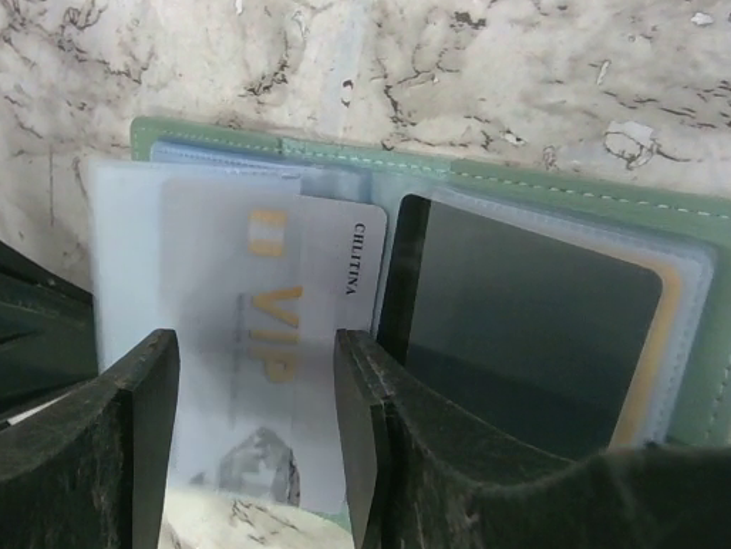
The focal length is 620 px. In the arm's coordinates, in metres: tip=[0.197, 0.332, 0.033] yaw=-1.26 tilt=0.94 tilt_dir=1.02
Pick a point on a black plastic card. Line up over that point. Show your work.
Black plastic card: at (518, 312)
Spot straight below the gripper: (291, 329)
Offset right in the image ≈ 0.056 m
Offset up in the image ≈ 0.015 m
Image right, in the arm's axes = (cos(yaw), sin(yaw)) = (cos(-1.26), sin(-1.26)) = (0.306, -0.952)
Image up, in the arm's axes = (-sin(yaw), cos(yaw)) = (0.952, 0.306)
Move = offset right * image right + offset up * image up = 0.056 * (0.306, -0.952) + 0.015 * (0.952, 0.306) = (0.031, -0.049) m
Target = tip + move = (0.197, 0.332) + (0.031, -0.049) = (0.228, 0.283) m
Distance to move = sqrt(0.031^2 + (-0.049)^2) = 0.058 m
Lined up before the move (within 0.02 m)? 0.058 >= 0.02, so no
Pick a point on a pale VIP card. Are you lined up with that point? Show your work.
Pale VIP card: at (270, 255)
Spot straight below the gripper: (291, 329)
Offset right in the image ≈ -0.006 m
Offset up in the image ≈ 0.019 m
Image right, in the arm's axes = (cos(yaw), sin(yaw)) = (cos(-1.26), sin(-1.26)) = (0.306, -0.952)
Image up, in the arm's axes = (-sin(yaw), cos(yaw)) = (0.952, 0.306)
Move = offset right * image right + offset up * image up = -0.006 * (0.306, -0.952) + 0.019 * (0.952, 0.306) = (0.016, 0.012) m
Target = tip + move = (0.197, 0.332) + (0.016, 0.012) = (0.213, 0.344) m
Distance to move = sqrt(0.016^2 + 0.012^2) = 0.02000 m
Lined up (within 0.02 m)? 0.02000 >= 0.02, so no
